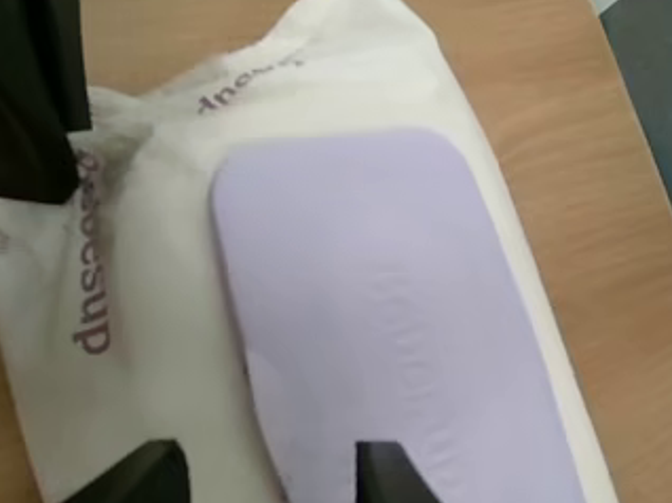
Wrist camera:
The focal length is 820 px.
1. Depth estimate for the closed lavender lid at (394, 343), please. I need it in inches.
7 inches
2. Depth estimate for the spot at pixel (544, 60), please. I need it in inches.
13 inches
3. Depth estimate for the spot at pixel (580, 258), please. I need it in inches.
12 inches
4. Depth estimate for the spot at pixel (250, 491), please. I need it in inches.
6 inches
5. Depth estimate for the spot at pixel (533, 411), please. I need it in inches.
7 inches
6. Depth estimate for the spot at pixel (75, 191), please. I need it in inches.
8 inches
